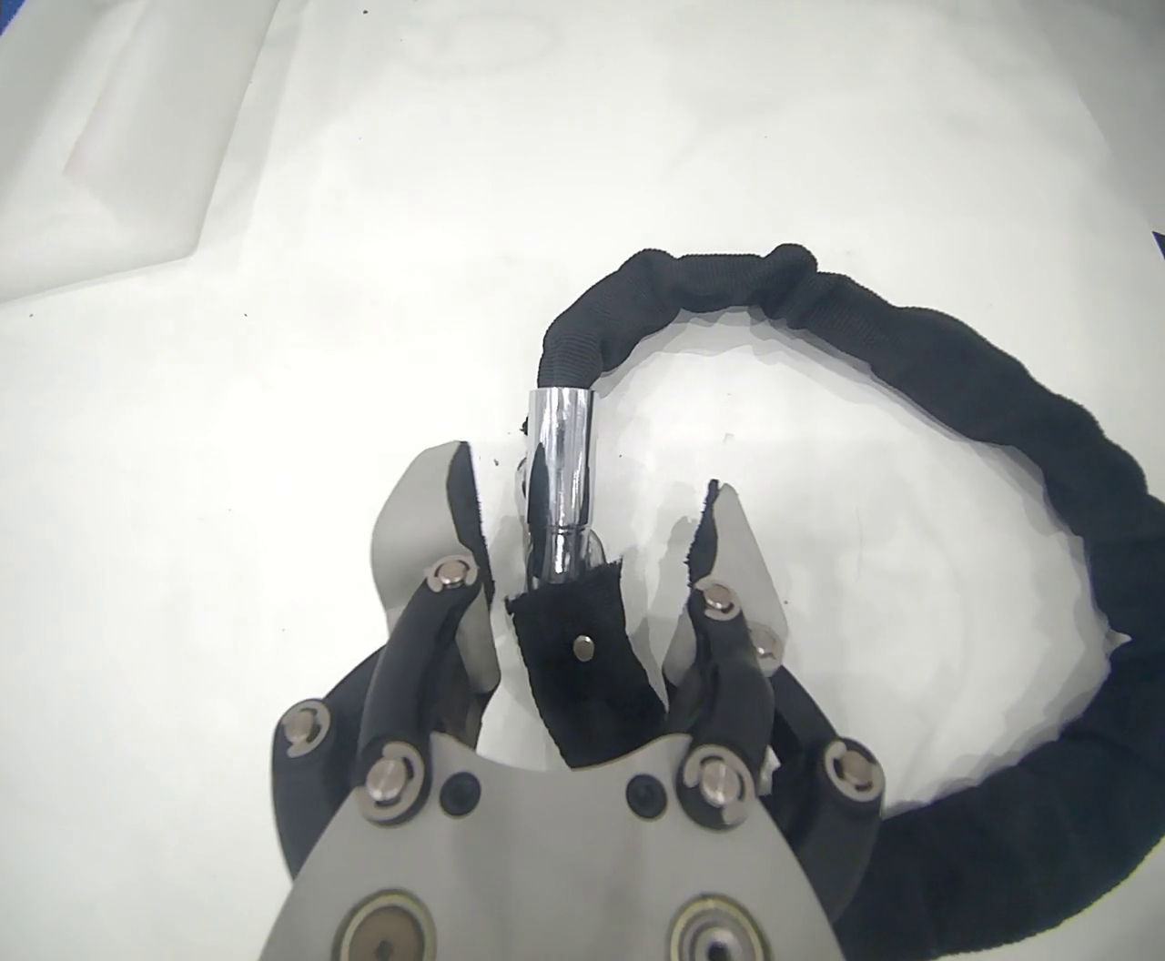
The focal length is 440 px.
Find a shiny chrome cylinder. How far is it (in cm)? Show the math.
Location: (556, 429)
Endpoints: (558, 583), (559, 388)
Apparent size = √((559 - 558)² + (583 - 388)²) = 195 px
Real size ≈ 5.0 cm
Depth = focal length × real size / apparent size = 440 × 5.0 / 195 = 11.3 cm
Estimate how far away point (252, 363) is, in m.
0.168
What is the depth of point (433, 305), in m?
0.167
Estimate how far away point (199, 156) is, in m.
0.192
